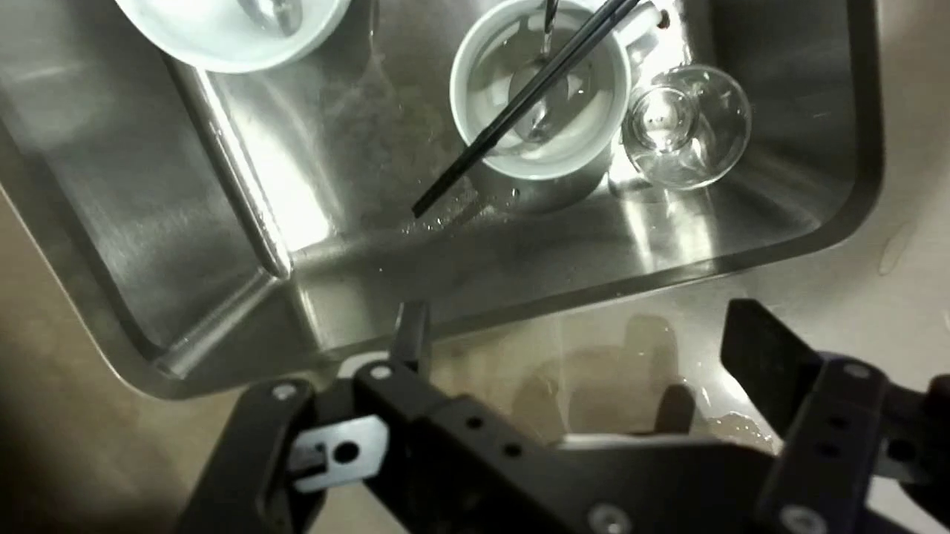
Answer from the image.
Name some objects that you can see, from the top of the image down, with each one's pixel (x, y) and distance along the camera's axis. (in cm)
black chopstick: [604, 20], 31.2 cm
white bowl: [215, 35], 36.8 cm
metal spoon: [535, 126], 39.8 cm
clear drinking glass: [686, 127], 39.9 cm
white mug: [569, 166], 34.5 cm
stainless steel sink: [208, 231], 40.9 cm

